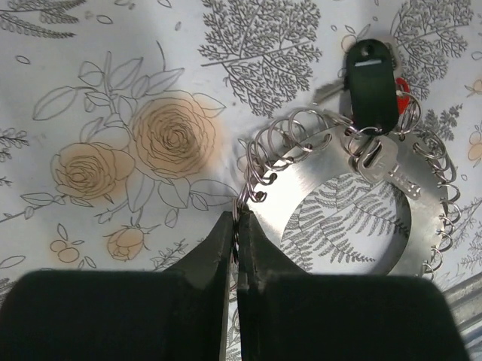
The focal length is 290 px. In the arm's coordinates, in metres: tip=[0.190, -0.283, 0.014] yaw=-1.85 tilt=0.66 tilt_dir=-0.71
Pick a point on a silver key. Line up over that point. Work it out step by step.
Silver key: pixel (377, 165)
Where the gripper would land: (231, 216)
Gap right in the picture: about 0.083 m
Gap up in the picture: about 0.024 m
Picture right, in the arm's axes = (cos(yaw), sin(yaw)) = (cos(-1.85), sin(-1.85)) = (-0.276, -0.961)
Picture up, in the arm's axes = (-sin(yaw), cos(yaw)) = (0.961, -0.276)
Move = gap right * picture right + gap up * picture up = 0.083 * (-0.276, -0.961) + 0.024 * (0.961, -0.276) = (0.000, -0.086) m
Target = tip + move = (0.190, -0.283) + (0.000, -0.086) = (0.190, -0.369) m
Distance to move = sqrt(0.000^2 + (-0.086)^2) = 0.086 m
Already lined up (within 0.02 m)? 0.086 >= 0.02, so no
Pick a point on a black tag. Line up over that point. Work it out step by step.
Black tag: pixel (370, 80)
Where the gripper would land: (231, 216)
Gap right in the picture: about 0.068 m
Gap up in the picture: about 0.068 m
Picture right, in the arm's axes = (cos(yaw), sin(yaw)) = (cos(-1.85), sin(-1.85)) = (-0.276, -0.961)
Picture up, in the arm's axes = (-sin(yaw), cos(yaw)) = (0.961, -0.276)
Move = gap right * picture right + gap up * picture up = 0.068 * (-0.276, -0.961) + 0.068 * (0.961, -0.276) = (0.047, -0.084) m
Target = tip + move = (0.190, -0.283) + (0.047, -0.084) = (0.237, -0.367) m
Distance to move = sqrt(0.047^2 + (-0.084)^2) = 0.096 m
Already lined up (within 0.02 m)? 0.096 >= 0.02, so no
